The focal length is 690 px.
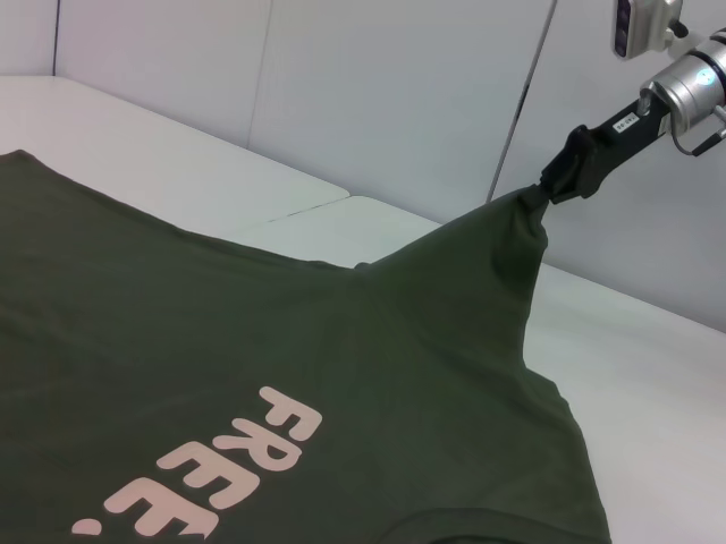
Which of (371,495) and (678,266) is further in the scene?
(678,266)

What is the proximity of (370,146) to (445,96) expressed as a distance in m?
0.12

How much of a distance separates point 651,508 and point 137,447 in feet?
1.07

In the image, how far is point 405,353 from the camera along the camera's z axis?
1.787 ft

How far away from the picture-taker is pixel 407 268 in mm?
625

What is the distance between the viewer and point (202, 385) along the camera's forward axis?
17.88 inches

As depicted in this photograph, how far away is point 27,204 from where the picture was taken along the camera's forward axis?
651mm

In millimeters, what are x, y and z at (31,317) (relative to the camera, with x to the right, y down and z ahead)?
(-223, 29, 480)

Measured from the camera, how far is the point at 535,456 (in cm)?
46.6

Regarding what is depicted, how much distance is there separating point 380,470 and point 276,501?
0.239ft

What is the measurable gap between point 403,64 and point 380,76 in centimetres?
3.5

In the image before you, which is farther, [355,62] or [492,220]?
[355,62]

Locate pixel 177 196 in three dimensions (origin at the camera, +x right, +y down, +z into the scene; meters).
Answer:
(-0.199, -0.090, 0.776)

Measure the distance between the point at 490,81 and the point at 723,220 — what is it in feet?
1.02

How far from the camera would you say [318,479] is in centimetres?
39.8

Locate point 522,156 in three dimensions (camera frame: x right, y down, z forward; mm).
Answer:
(207, -148, 858)

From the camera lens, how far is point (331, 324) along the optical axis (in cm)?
56.5

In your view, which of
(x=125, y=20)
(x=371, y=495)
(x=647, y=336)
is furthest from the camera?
(x=125, y=20)

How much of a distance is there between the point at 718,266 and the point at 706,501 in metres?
0.40

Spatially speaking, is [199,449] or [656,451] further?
[656,451]

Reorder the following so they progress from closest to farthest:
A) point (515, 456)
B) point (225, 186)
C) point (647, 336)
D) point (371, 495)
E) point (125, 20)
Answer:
point (371, 495), point (515, 456), point (647, 336), point (225, 186), point (125, 20)

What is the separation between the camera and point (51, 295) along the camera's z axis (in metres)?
0.51

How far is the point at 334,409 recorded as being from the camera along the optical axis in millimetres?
464
